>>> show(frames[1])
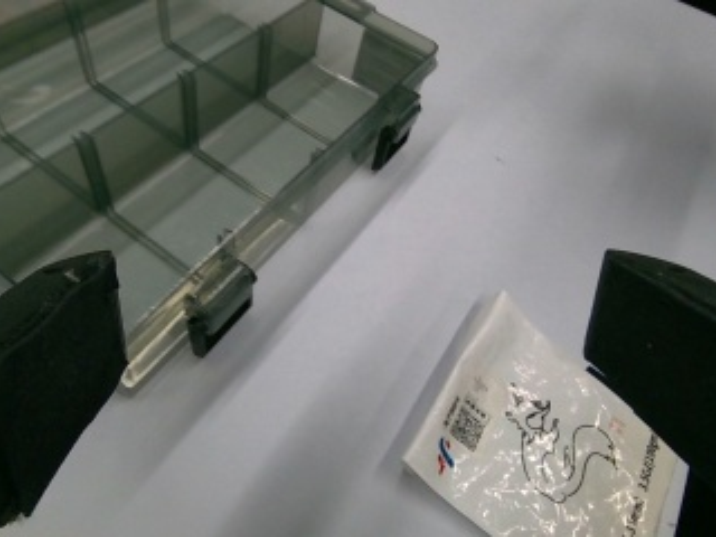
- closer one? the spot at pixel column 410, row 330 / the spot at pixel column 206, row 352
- The spot at pixel column 206, row 352
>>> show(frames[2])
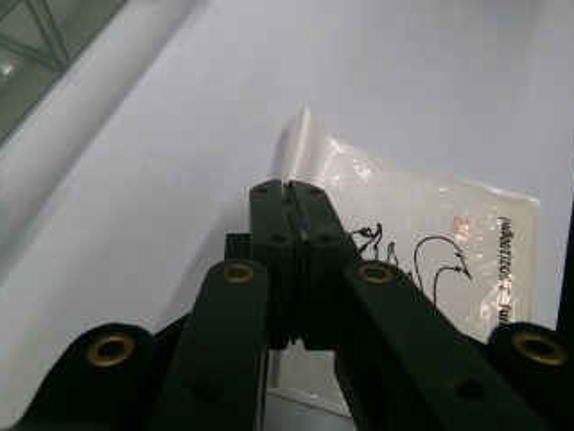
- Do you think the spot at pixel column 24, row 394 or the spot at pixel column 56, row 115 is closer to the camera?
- The spot at pixel column 24, row 394
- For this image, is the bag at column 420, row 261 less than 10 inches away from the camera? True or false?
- True
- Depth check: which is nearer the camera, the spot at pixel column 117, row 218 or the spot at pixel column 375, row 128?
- The spot at pixel column 117, row 218
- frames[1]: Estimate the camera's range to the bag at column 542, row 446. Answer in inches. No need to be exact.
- 7 inches
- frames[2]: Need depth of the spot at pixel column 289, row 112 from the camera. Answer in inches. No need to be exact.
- 5 inches
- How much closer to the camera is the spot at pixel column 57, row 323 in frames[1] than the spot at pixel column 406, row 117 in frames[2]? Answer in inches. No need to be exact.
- 3 inches
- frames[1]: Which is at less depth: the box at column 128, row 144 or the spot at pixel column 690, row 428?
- The spot at pixel column 690, row 428
